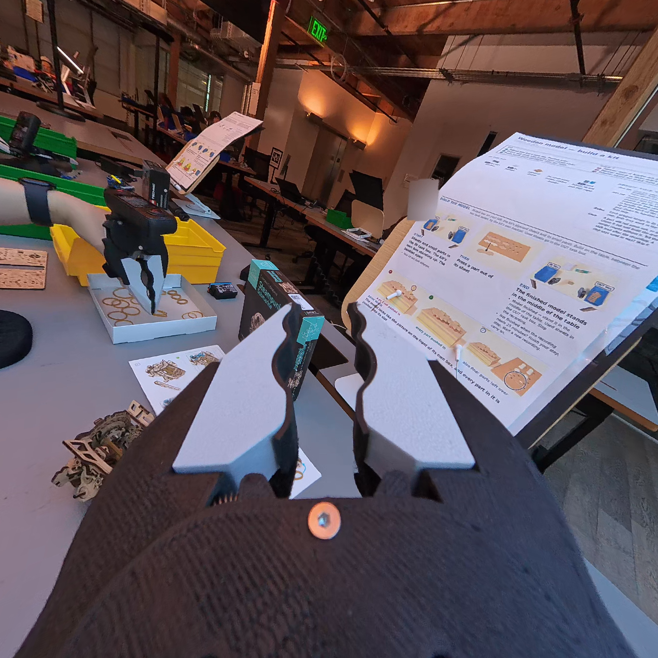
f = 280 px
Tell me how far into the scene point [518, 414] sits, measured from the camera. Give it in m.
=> 0.321 metres
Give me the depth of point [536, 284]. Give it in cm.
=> 33.8 centimetres
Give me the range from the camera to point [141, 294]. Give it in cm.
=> 45.5 centimetres
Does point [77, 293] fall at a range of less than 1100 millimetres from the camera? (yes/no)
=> yes
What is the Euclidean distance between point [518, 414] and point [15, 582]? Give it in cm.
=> 48.4 centimetres
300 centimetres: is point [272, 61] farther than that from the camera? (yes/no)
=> yes
